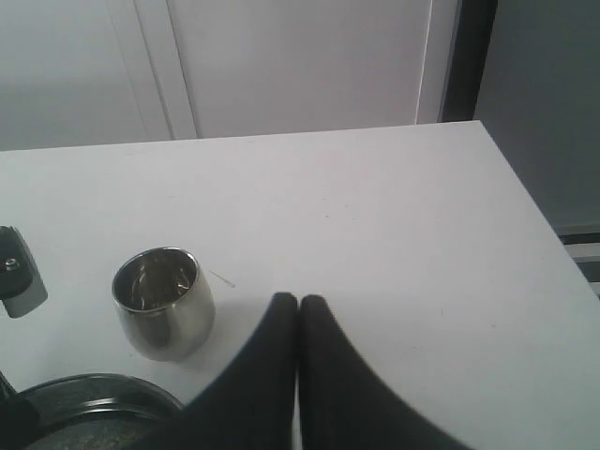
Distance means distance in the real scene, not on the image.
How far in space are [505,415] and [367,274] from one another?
0.563 ft

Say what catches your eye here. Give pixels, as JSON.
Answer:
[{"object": "cup", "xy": [164, 302]}]

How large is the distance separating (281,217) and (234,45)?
0.633 meters

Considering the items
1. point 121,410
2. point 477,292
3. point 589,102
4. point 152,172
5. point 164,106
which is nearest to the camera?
point 121,410

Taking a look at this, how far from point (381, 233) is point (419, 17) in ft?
2.074

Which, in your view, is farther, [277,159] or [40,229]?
[277,159]

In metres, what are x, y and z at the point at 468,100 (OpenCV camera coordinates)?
(0.368, -0.229, 1.008)

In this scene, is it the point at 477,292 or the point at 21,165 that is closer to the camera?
the point at 477,292

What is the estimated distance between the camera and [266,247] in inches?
20.05

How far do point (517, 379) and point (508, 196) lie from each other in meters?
0.248

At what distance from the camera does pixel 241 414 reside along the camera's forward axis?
0.066m

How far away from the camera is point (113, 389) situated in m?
0.351

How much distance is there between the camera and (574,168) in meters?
1.130

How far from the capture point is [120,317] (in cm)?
36.2

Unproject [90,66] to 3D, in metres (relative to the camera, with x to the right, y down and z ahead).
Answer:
(-0.490, -0.330, 1.097)

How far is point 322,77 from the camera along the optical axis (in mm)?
1065

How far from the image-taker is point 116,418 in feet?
1.181

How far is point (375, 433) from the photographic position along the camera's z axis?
62mm
